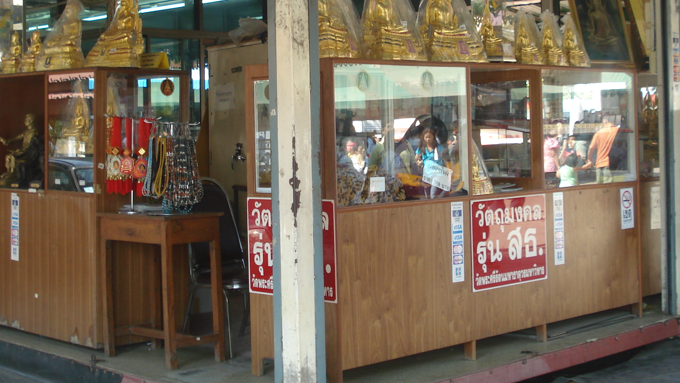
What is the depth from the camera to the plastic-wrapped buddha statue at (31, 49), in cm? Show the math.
Edge pixels: (36, 29), (26, 72)
Real size parallel to the image plane ≈ 33.9 cm
Apparent size = √((36 - 26)² + (72 - 29)²) = 44 px
Focal length ≈ 860 px
Depth = focal length · real size / apparent size = 860 · 33.9 / 44 = 662.6 cm
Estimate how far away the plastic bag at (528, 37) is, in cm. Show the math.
Edge pixels: (528, 12), (528, 64)
Real size parallel to the image plane ≈ 37.7 cm
Apparent size = 64 - 12 = 52 px
Depth = focal length · real size / apparent size = 860 · 37.7 / 52 = 623.5 cm
